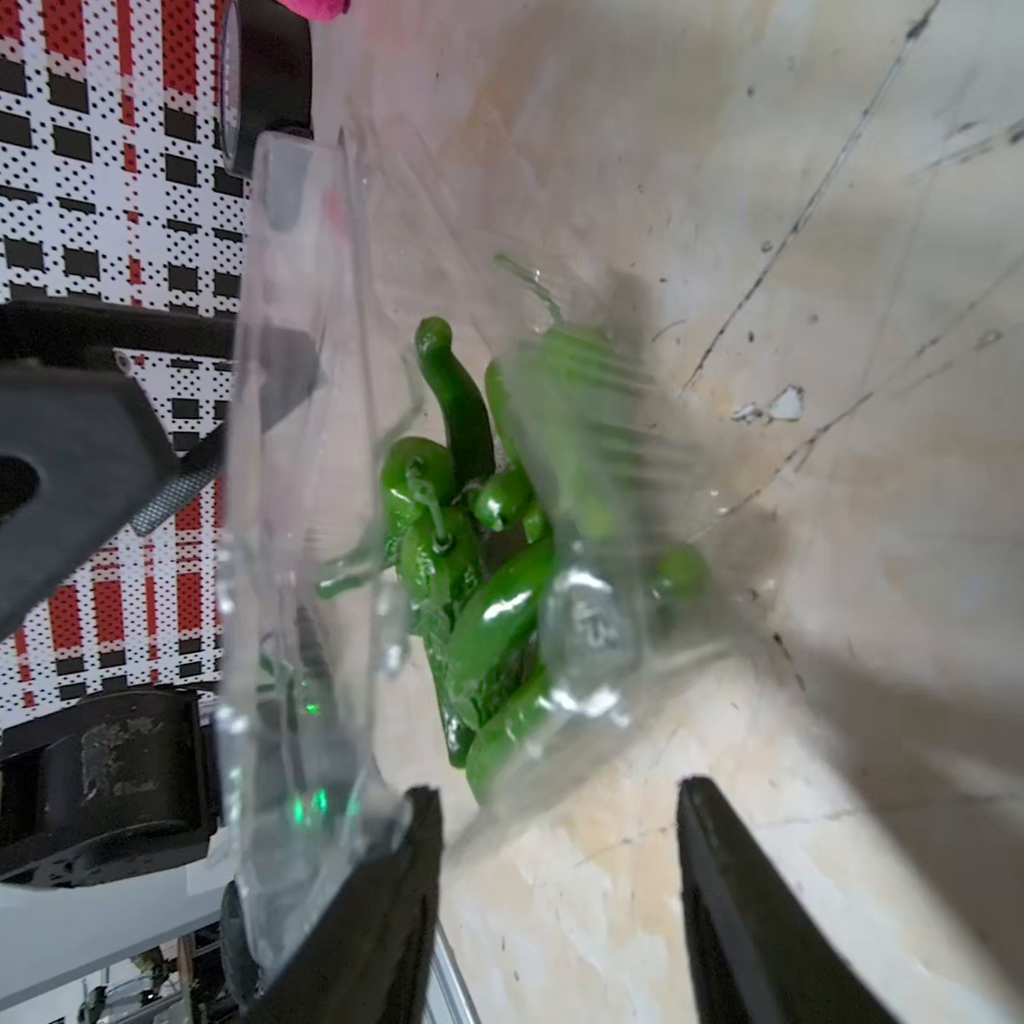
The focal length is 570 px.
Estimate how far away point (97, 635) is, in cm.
56.9
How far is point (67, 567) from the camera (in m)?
0.09
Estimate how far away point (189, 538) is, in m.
0.59
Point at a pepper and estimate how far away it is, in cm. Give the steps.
Pixel: (492, 631)
Endpoints: (457, 713), (529, 546)
Apparent size = √((529 - 457)² + (713 - 546)²) = 182 px
Real size ≈ 3.8 cm
Distance from the camera = focal length × real size / apparent size = 570 × 3.8 / 182 = 11.9 cm
